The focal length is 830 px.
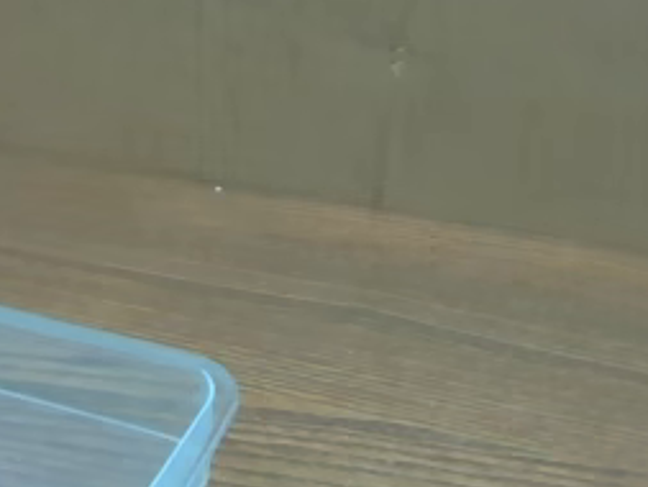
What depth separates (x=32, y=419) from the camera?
1.026 ft

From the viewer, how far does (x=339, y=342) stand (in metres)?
0.477

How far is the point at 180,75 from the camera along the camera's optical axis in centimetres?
63.7

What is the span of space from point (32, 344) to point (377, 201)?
1.237 ft

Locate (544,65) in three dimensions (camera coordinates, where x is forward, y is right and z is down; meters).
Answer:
(0.567, 0.152, -0.123)

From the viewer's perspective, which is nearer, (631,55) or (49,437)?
(49,437)

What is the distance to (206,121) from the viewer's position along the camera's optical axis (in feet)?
2.128

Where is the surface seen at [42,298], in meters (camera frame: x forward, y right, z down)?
(0.498, -0.167, 0.033)

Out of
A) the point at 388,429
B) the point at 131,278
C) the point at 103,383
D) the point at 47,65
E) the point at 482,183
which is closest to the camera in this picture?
the point at 103,383

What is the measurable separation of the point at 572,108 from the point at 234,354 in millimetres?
295

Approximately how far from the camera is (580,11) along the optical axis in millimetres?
546

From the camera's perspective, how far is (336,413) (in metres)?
0.419

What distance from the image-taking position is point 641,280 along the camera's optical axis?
575mm

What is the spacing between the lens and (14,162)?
2.228 feet

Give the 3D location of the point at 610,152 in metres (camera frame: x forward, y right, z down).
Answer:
(0.581, 0.203, -0.064)

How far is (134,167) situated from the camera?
68.3 cm

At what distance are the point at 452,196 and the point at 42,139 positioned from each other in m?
0.341

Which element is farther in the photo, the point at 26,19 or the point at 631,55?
the point at 26,19

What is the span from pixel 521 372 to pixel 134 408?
0.246 metres

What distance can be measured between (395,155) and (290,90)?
92mm

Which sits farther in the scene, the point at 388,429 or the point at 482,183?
the point at 482,183

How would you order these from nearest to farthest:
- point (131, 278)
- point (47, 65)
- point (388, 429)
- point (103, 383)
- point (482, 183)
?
1. point (103, 383)
2. point (388, 429)
3. point (131, 278)
4. point (482, 183)
5. point (47, 65)

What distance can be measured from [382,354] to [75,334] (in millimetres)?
217
